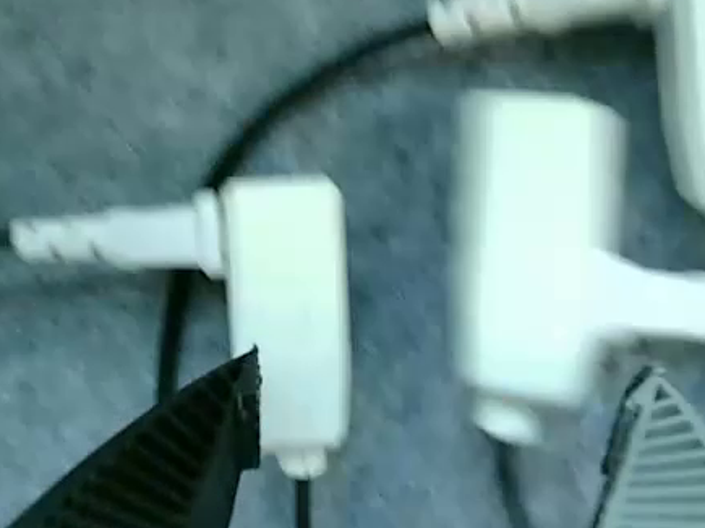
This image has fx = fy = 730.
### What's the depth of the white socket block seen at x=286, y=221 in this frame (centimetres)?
12.4

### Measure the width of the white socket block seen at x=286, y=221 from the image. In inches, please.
0.8

